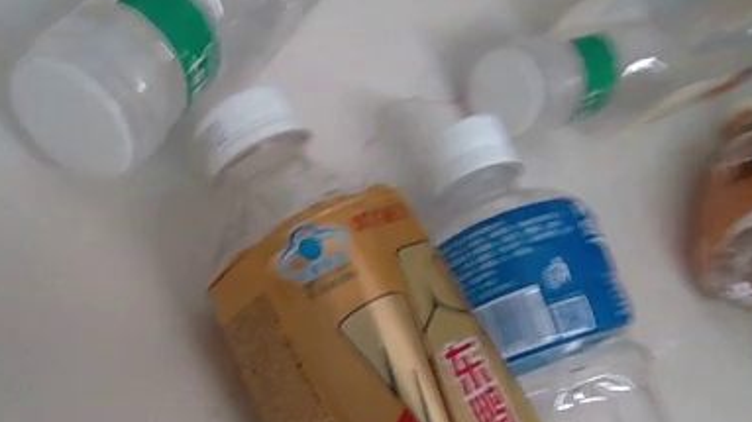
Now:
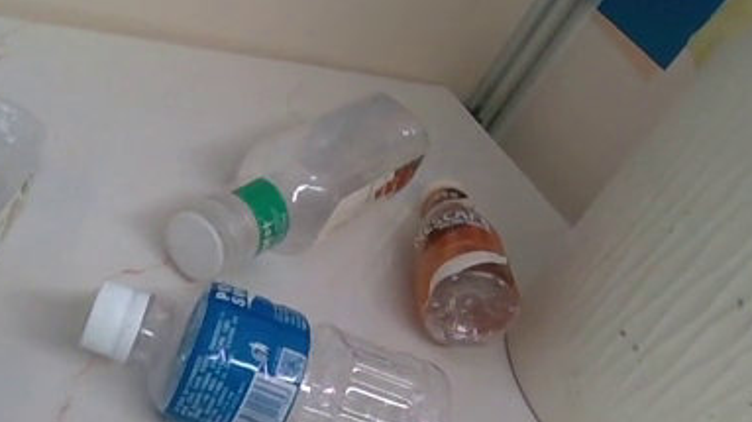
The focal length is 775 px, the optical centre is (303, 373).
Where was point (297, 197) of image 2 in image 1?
[637, 70]
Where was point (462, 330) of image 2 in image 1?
[744, 289]
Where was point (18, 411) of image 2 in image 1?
hidden
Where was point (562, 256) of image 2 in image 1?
out of view
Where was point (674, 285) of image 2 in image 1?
out of view
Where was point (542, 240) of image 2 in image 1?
out of view
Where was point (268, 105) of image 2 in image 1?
out of view
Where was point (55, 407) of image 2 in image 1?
hidden
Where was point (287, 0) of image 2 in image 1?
out of view
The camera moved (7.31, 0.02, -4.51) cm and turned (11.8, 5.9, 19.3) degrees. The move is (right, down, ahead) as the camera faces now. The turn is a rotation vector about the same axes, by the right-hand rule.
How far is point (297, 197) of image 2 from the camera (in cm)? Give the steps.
Same point in image 1: (637, 70)
Lens distortion: small
Without the rotation = (637, 70) rotated by (-11.8, -5.9, -19.3) degrees = (448, 176)
Disparity in x = 448 - 297 = 151 px
Pixels from centre = 448 - 303 = 145 px
Depth = (focal length · move right - pixels from centre · move ahead) / disparity = (775 · 7.31 - 145 · (-4.51)) / 151 = (5665.25 - (-653.95)) / 151 = 6319.2 / 151 = 41.8 cm
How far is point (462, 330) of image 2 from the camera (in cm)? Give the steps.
Same point in image 1: (744, 289)
Lens distortion: small
Without the rotation = (744, 289) rotated by (-11.8, -5.9, -19.3) degrees = (616, 327)
Disparity in x = 616 - 462 = 154 px
Pixels from centre = 616 - 303 = 313 px
Depth = (focal length · move right - pixels from centre · move ahead) / disparity = (775 · 7.31 - 313 · (-4.51)) / 154 = (5665.25 - (-1411.63)) / 154 = 7076.88 / 154 = 46.0 cm
